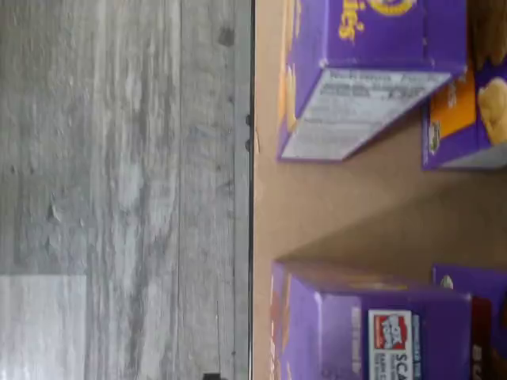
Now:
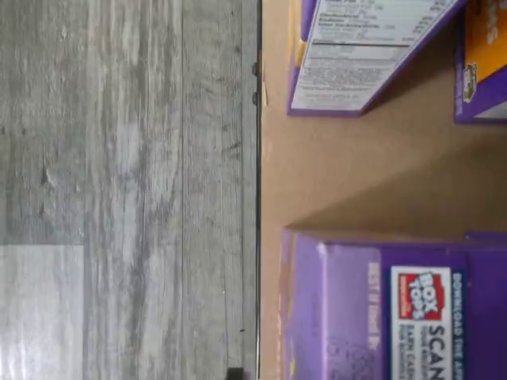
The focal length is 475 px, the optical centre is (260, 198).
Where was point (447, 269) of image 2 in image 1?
[409, 312]
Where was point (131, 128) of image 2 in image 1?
[132, 168]
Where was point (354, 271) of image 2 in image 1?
[342, 314]
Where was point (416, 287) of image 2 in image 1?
[386, 325]
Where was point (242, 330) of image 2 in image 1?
[233, 352]
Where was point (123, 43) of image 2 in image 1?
[127, 90]
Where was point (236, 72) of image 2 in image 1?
[229, 118]
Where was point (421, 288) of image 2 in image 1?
[390, 326]
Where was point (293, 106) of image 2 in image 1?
[283, 156]
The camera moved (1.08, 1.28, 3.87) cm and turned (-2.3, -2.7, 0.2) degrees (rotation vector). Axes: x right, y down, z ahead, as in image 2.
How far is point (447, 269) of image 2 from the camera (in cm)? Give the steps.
Match in image 1: (409, 312)
Lens distortion: small
Without the rotation = (409, 312) rotated by (2.3, 2.7, -0.2) degrees = (433, 293)
Disparity in y = 293 - 269 = 24 px
Pixels from centre = 293 - 198 = 95 px
Depth = (focal length × move down - pixels from centre × move ahead) / disparity = (475 × 1.28 - 95 × 3.87) / 24 = (608 - 367.65) / 24 = 240.35 / 24 = 10.0 cm
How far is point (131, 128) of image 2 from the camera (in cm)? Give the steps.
Match in image 1: (132, 168)
Lens distortion: small
Without the rotation = (132, 168) rotated by (2.3, 2.7, -0.2) degrees = (155, 150)
Disparity in x = 155 - 131 = 24 px
Pixels from centre = 155 - 260 = -105 px
Depth = (focal length × move right - pixels from centre × move ahead) / disparity = (475 × 1.08 - (-105) × 3.87) / 24 = (513 - (-406.35)) / 24 = 919.35 / 24 = 38.3 cm
